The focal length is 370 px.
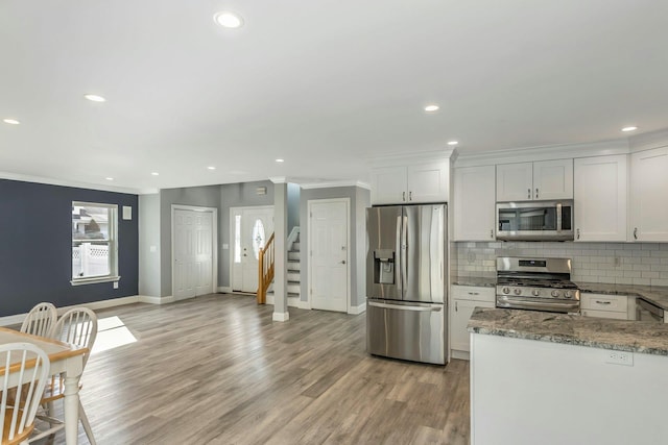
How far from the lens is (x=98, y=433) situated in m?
2.70

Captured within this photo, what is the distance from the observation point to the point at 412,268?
4.12 metres

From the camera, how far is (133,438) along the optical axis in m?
2.63

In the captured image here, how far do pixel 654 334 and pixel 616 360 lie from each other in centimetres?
36

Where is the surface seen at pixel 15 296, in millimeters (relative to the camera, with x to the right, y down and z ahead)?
(-5084, 1182, 5824)

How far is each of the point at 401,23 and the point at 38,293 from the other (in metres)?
7.22

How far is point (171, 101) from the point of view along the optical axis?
252cm

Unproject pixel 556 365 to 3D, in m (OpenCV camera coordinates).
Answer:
(1.17, 0.75, 1.92)

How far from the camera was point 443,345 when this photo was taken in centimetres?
397

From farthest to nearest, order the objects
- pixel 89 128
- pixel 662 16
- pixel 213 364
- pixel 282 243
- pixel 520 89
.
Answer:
pixel 282 243, pixel 213 364, pixel 89 128, pixel 520 89, pixel 662 16

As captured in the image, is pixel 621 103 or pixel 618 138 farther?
pixel 618 138

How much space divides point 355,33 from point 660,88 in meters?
2.11

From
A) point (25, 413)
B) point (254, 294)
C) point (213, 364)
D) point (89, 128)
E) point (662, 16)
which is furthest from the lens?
point (254, 294)

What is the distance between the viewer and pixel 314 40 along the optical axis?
5.70 ft

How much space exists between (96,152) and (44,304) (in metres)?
1.80

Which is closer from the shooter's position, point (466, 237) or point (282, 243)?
point (466, 237)

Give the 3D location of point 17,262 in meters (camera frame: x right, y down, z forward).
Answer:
(-5.06, 0.63, 5.84)

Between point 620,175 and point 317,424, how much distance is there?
3765 millimetres

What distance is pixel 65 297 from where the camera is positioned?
649 centimetres

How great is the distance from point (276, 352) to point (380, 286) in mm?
1544

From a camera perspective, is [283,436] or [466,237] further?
[466,237]

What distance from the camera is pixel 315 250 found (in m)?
6.97

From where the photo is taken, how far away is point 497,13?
153 cm
